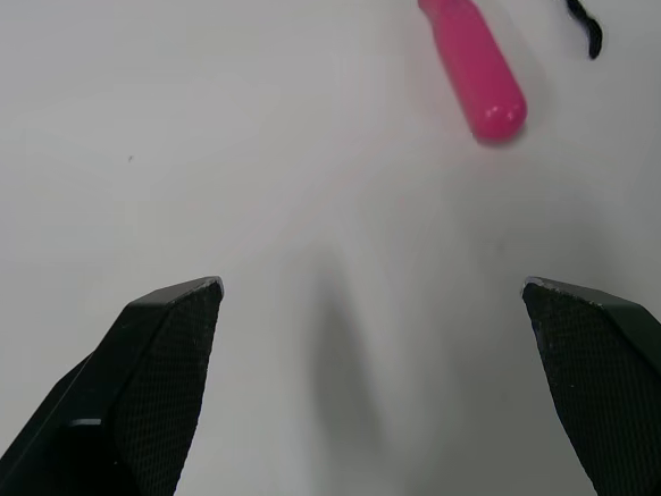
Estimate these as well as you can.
(1) Depth-wise, how much farther is the spot at <426, 156> than the spot at <327, 438>?
Solution: 3.7 cm
(2) The spot at <145, 387> or the spot at <466, 1>: which one is farther away from the camera?
Solution: the spot at <466, 1>
(3) How much distance separates the camera from the spot at <490, 236>?
Solution: 16.5 cm
(4) In this picture, how far from the camera is the spot at <427, 140>?
Solution: 18.3 cm
(5) What's the depth to the spot at <324, 242>?
Solution: 16.9 cm
(6) Not the pixel distance, the real one: how far is the spot at <427, 140> from the spot at <490, 236>?
Solution: 4.8 cm
